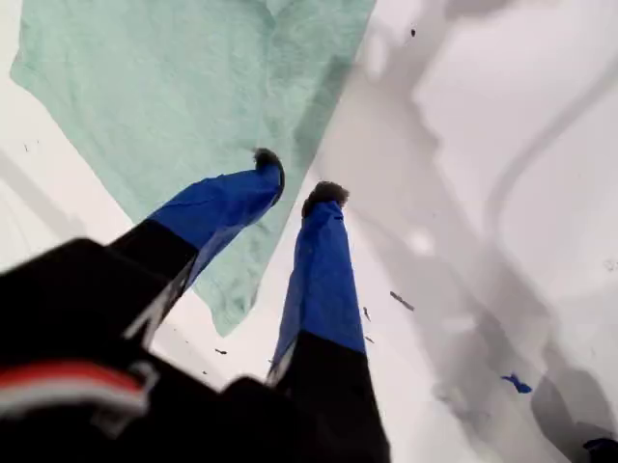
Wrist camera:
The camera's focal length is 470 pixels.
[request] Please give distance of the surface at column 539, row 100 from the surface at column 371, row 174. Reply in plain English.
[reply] Roughly 8.1 cm in a straight line.
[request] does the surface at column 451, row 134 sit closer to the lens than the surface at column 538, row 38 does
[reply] no
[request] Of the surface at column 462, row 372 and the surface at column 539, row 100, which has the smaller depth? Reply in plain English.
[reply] The surface at column 539, row 100 is in front.
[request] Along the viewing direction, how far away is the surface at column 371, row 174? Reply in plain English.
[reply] I'd estimate 24.3 cm.
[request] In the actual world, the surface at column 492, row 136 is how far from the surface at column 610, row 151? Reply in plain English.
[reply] Somewhere around 4.6 cm.
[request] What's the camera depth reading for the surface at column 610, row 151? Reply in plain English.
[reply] The surface at column 610, row 151 sits about 19.9 cm away.
